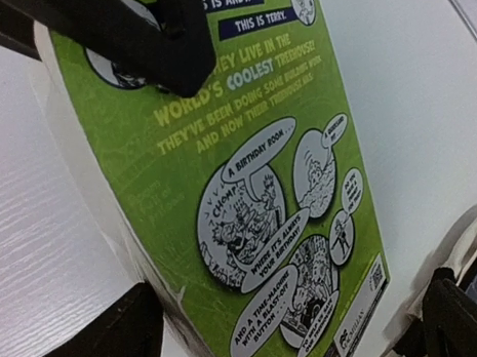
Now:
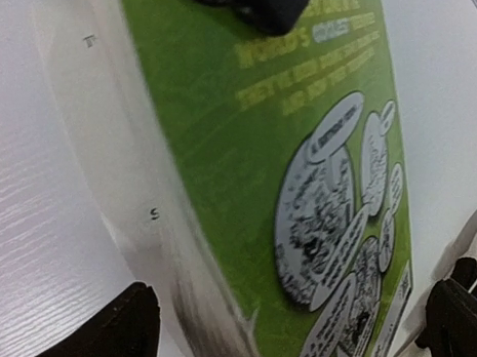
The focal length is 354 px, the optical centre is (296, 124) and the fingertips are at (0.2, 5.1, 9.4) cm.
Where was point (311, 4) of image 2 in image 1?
[224, 61]
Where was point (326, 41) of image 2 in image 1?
[242, 86]
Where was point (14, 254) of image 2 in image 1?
[20, 275]
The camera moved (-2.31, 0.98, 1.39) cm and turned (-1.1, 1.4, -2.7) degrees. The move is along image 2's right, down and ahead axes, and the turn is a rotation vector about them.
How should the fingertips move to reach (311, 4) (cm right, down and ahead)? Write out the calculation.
Match in image 1: (224, 61)
Lens distortion: small
Corrected for the turn = (224, 61) rotated by (1.1, -1.4, 2.7) degrees = (218, 50)
Parallax in x = 218 - 311 = -93 px
Pixels from centre = 218 - 296 = -78 px
Depth = (focal length * move right - pixels from centre * move ahead) / parallax = (354 * (-2.31) - (-78) * 1.39) / (-93) = (-817.74 - (-108.42)) / (-93) = -709.32 / (-93) = 7.6 cm
Right of the camera = (x - centre x) * depth / focal length = (311 - 296) * 7.6 / 354 = 0.3 cm
Down from the camera = (y - centre y) * depth / focal length = (4 - 124) * 7.6 / 354 = -2.6 cm
From the fingertips = (right, down, depth) - fingertips = (0.3, -2.6, 7.6) - (0.2, 5.1, 9.4) = (0.1, -7.7, -1.8) cm
If I closed now, would that point be between the fingertips? no
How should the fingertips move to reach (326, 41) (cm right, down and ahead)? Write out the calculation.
Match in image 1: (242, 86)
Lens distortion: small
Corrected for the turn = (242, 86) rotated by (1.1, -1.4, 2.7) degrees = (235, 76)
Parallax in x = 235 - 326 = -91 px
Pixels from centre = 235 - 296 = -61 px
Depth = (focal length * move right - pixels from centre * move ahead) / parallax = (354 * (-2.31) - (-61) * 1.39) / (-91) = (-817.74 - (-84.79)) / (-91) = -732.95 / (-91) = 8.1 cm
Right of the camera = (x - centre x) * depth / focal length = (326 - 296) * 8.1 / 354 = 0.7 cm
Down from the camera = (y - centre y) * depth / focal length = (41 - 124) * 8.1 / 354 = -1.9 cm
From the fingertips = (right, down, depth) - fingertips = (0.7, -1.9, 8.1) - (0.2, 5.1, 9.4) = (0.5, -7.0, -1.3) cm
If I closed now, would that point be between the fingertips? no
